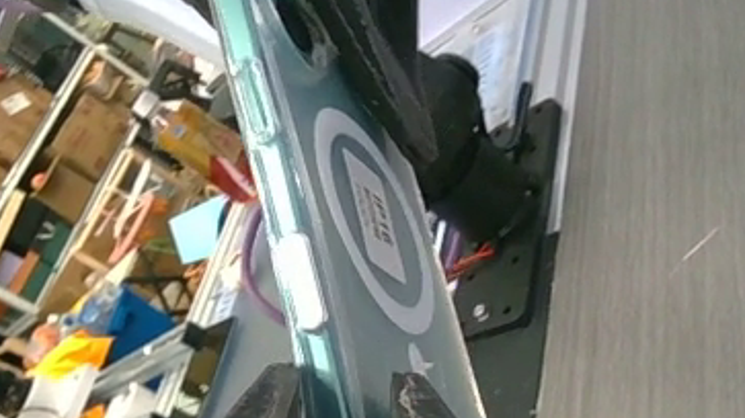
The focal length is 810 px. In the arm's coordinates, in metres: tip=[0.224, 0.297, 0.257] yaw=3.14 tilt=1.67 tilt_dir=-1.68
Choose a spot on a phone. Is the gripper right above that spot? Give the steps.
Phone: pixel (362, 283)
Going straight down, the gripper lands at: (343, 384)
Offset right in the picture ≈ 0.006 m
Offset up in the picture ≈ 0.022 m
Picture right, in the arm's axes = (cos(yaw), sin(yaw)) = (cos(3.14), sin(3.14)) = (-1.000, 0.002)
Picture up, in the arm's axes = (-sin(yaw), cos(yaw)) = (-0.002, -1.000)
Move = offset right * picture right + offset up * picture up = 0.006 * (-1.000, 0.002) + 0.022 * (-0.002, -1.000) = (-0.006, -0.022) m
Goal = tip + move = (0.224, 0.297) + (-0.006, -0.022) = (0.218, 0.275) m
Distance to move = sqrt((-0.006)^2 + (-0.022)^2) = 0.023 m
Lined up (within 0.02 m)? 0.023 >= 0.02, so no
